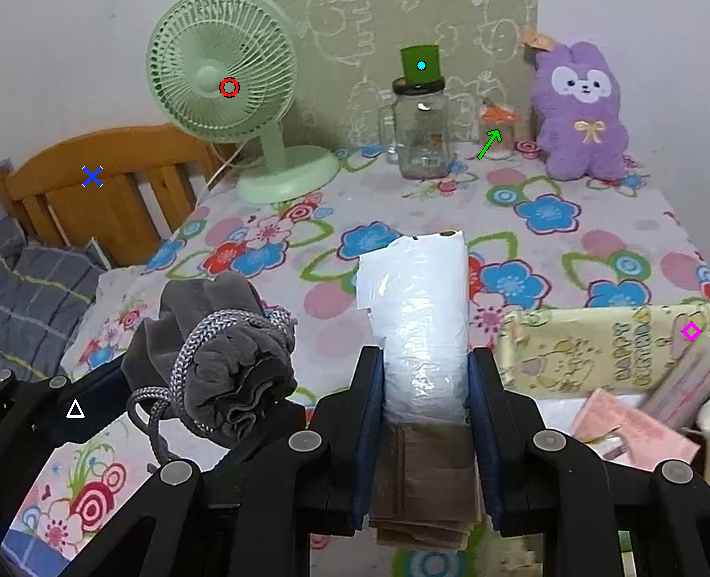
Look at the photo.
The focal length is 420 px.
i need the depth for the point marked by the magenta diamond Maybe 8.1 inches.
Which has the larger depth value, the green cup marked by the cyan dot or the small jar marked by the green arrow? The small jar lies farther out.
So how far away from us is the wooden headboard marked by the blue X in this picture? Somewhere near 33.7 inches.
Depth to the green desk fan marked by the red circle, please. I'd estimate 18.1 inches.
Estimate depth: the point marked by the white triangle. 4.3 inches from the camera.
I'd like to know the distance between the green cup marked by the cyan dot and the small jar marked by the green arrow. Estimated: 6.3 inches.
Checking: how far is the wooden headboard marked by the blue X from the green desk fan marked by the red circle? The distance is about 24.7 inches.
